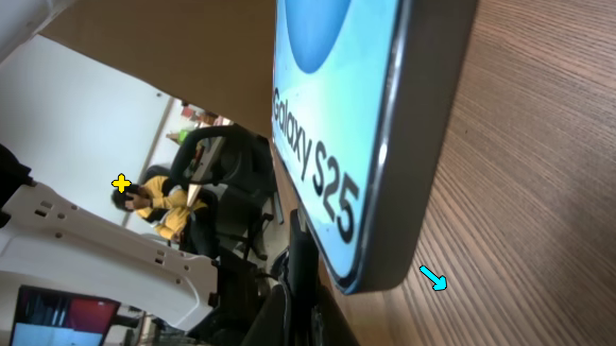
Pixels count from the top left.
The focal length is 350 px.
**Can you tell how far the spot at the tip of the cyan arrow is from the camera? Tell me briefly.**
Approximately 30.8cm.

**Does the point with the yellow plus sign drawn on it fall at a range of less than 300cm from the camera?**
Yes.

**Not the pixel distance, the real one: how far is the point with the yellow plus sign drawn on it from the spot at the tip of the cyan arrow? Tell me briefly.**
Best guess: 239.1cm.

